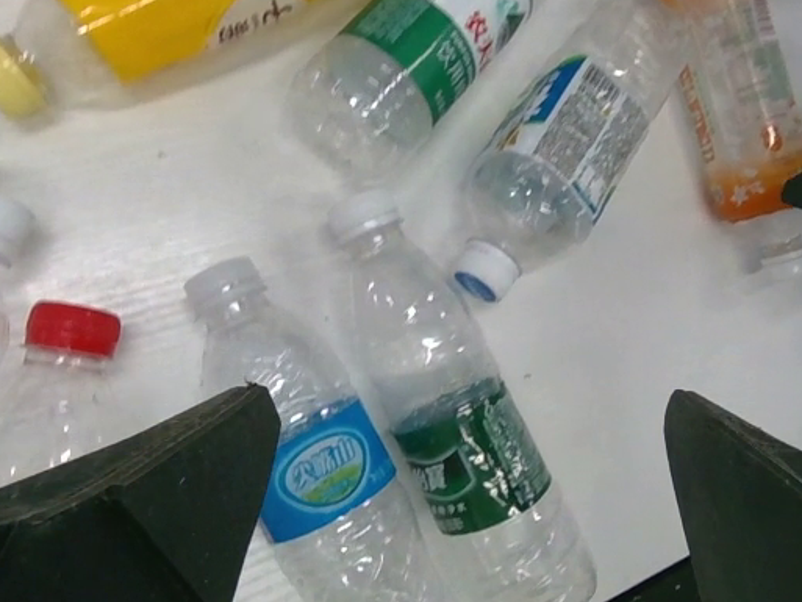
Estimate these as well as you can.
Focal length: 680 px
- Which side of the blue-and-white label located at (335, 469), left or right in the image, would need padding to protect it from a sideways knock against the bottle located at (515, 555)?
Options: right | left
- right
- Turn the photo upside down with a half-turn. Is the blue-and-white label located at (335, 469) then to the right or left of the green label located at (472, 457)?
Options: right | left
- right
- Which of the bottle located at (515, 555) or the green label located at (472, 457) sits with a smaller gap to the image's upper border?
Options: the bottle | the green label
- the green label
